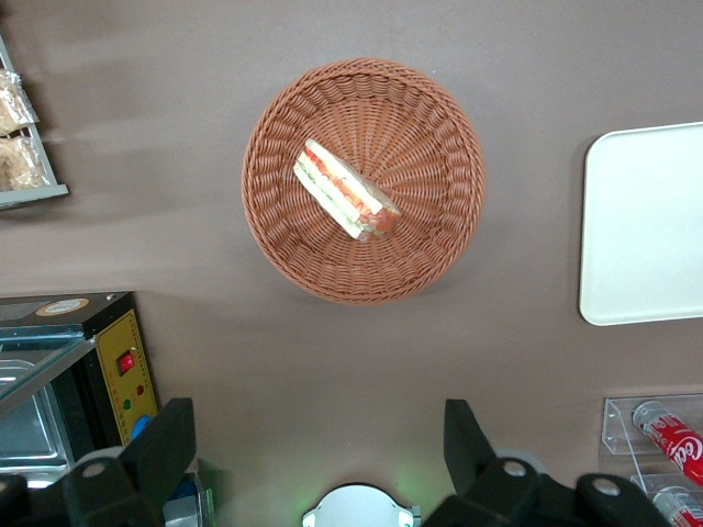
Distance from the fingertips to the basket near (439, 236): 16.6 inches.
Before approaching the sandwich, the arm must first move 0.2 inches to the right and 3.4 inches up.
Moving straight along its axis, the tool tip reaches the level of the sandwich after 12.9 inches.
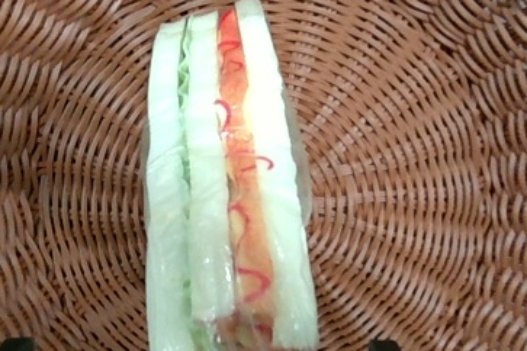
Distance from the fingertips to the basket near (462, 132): 6.5 inches.
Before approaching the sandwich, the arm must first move 0.3 inches to the right and 1.5 inches up.
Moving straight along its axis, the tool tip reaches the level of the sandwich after 0.6 inches.
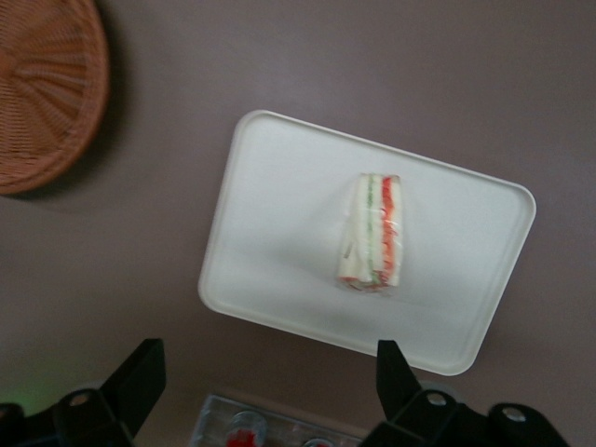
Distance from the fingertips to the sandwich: 11.2 inches.
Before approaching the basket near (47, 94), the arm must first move 11.3 inches to the left and 6.5 inches up.
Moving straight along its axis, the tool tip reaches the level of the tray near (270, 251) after 11.9 inches.
